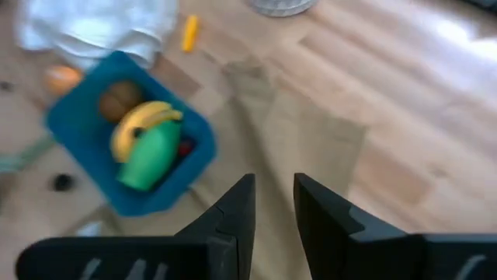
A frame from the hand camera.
Distance from the end of the fingers to the tan cloth at x=282, y=138, please. Round it.
8 inches.
Distance from the end of the fingers to the banana at x=154, y=112, please. Round it.
10 inches.
